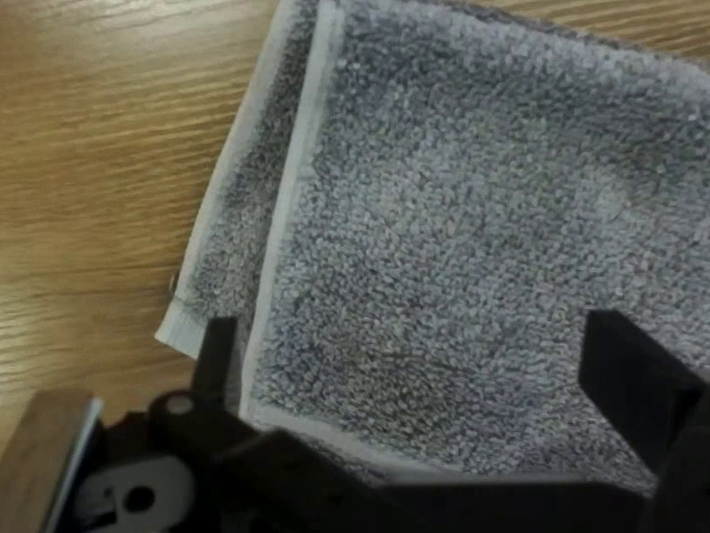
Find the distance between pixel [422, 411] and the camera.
It's about 22 cm away.
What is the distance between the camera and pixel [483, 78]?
Close to 20 cm.
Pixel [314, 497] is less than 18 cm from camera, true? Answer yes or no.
yes
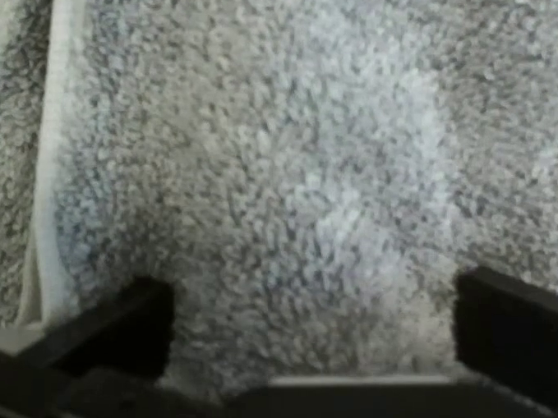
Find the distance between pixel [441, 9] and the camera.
It's about 17 cm away.
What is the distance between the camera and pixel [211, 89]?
Close to 15 cm.
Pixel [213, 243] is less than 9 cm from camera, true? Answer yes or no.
no
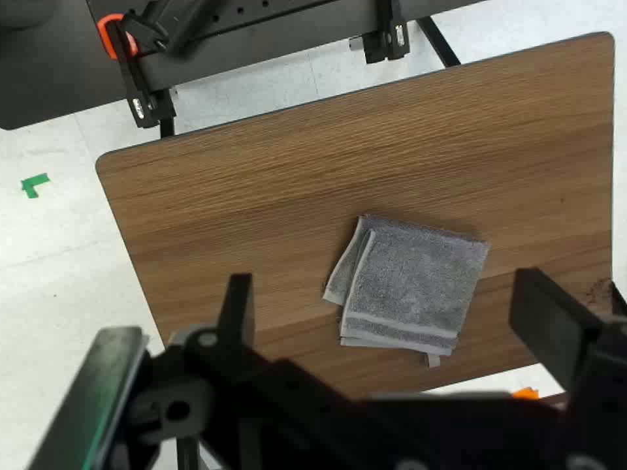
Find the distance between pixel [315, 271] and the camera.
It's about 65 cm away.
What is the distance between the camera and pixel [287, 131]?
Close to 58 cm.
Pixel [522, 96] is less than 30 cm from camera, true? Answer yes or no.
no
